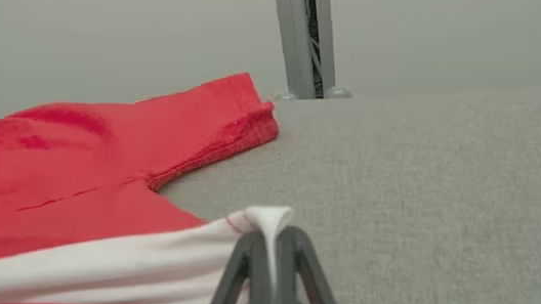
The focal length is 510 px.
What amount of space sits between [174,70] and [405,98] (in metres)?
0.414

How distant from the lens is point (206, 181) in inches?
11.82

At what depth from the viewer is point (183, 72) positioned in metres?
0.716

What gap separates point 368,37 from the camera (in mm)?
661

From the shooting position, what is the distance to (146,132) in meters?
0.343

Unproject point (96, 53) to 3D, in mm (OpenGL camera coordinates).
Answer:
(-245, 137, -720)

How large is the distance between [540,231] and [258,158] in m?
0.162

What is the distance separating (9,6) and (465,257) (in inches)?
27.53

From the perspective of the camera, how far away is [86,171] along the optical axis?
30.0 centimetres

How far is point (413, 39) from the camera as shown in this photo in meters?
0.651

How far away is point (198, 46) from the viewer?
694mm

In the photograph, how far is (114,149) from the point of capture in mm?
324

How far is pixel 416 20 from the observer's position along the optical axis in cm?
64.0

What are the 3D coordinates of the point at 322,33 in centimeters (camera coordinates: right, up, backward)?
(6.6, 15.3, -67.3)

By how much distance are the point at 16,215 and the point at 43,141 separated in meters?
0.124

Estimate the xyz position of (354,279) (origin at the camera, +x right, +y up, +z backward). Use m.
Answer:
(0.036, -0.056, -0.215)

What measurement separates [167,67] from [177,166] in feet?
1.428
